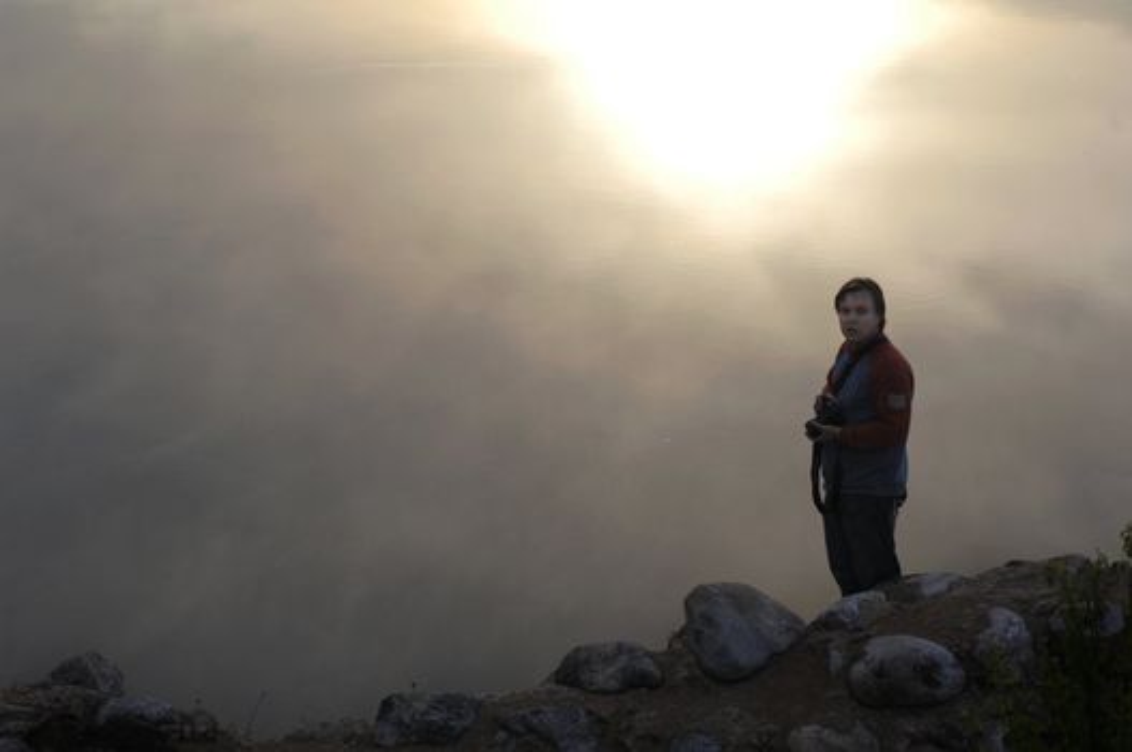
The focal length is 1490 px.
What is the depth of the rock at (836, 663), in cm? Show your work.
Opposite edges: (837, 645), (837, 677)
Real size ~ 15.6 cm
Size in the image = 677 - 645 = 32 px
Distance from the camera = focal length * real size / size in the image = 1490 * 15.6 / 32 = 726.4 cm
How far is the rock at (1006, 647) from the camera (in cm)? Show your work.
Opposite edges: (1003, 606), (1003, 678)
Real size ~ 33.5 cm
Size in the image = 678 - 606 = 72 px
Distance from the camera = focal length * real size / size in the image = 1490 * 33.5 / 72 = 693.3 cm
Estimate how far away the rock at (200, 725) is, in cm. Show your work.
Opposite edges: (180, 725), (220, 725)
Real size ~ 20.1 cm
Size in the image = 220 - 180 = 40 px
Distance from the camera = focal length * real size / size in the image = 1490 * 20.1 / 40 = 748.7 cm
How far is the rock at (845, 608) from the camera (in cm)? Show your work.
Opposite edges: (812, 623), (888, 602)
Real size ~ 40.4 cm
Size in the image = sqrt((888 - 812)**2 + (623 - 602)**2) = 79 px
Distance from the camera = focal length * real size / size in the image = 1490 * 40.4 / 79 = 762.0 cm
